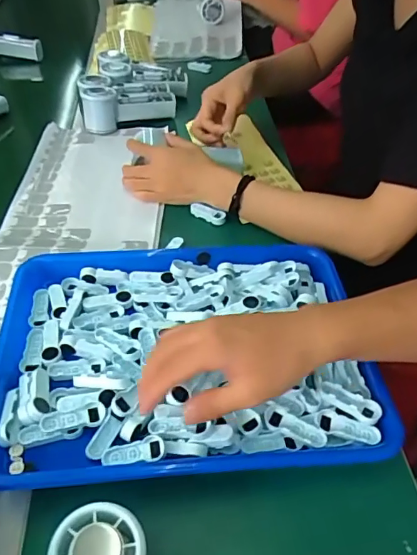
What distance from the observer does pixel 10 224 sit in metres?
0.582

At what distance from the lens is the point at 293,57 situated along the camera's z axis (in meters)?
0.765

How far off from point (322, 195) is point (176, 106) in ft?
1.290

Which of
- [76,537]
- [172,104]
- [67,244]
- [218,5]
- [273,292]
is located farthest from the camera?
[218,5]

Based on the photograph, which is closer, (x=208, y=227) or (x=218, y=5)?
(x=208, y=227)

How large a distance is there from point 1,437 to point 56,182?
15.46 inches

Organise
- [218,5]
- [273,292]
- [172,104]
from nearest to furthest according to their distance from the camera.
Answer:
[273,292]
[172,104]
[218,5]

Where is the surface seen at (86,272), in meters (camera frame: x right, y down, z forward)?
(-0.126, -0.005, 0.485)

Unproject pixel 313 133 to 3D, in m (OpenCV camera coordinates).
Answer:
(0.252, -0.347, 1.155)

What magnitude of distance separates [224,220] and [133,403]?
29.0 centimetres

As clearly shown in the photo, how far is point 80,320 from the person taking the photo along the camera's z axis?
45.2 cm

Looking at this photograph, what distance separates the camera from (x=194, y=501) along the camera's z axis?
0.366 metres

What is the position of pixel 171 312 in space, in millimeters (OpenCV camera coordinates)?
(-36, 35, 459)

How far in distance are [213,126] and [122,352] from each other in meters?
0.369

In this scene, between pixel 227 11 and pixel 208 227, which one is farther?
pixel 227 11

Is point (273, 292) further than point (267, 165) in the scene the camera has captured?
No

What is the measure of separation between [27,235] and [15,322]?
0.145 metres

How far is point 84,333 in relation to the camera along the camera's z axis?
441 mm

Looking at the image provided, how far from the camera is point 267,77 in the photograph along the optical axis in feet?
2.256

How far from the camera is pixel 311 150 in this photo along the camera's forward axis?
120.1cm

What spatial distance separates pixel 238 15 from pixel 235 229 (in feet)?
2.870

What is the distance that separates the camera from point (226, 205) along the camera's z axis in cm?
59.1

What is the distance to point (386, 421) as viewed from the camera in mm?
372
